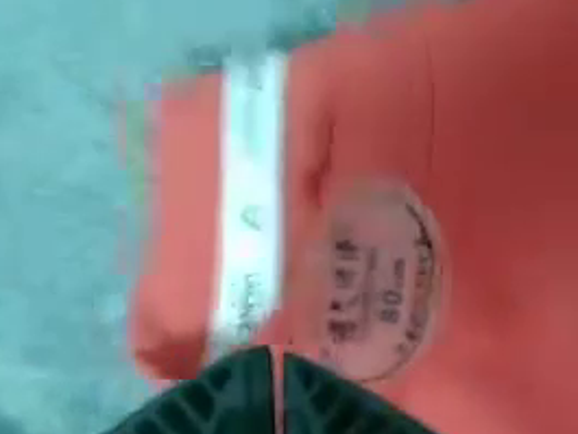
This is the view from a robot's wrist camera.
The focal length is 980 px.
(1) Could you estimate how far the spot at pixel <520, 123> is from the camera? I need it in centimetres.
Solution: 18.8
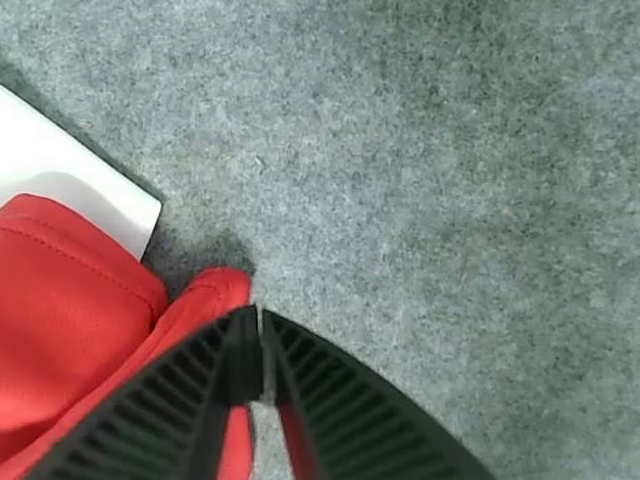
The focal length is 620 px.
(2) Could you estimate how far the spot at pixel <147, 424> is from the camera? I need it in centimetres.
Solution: 9.5
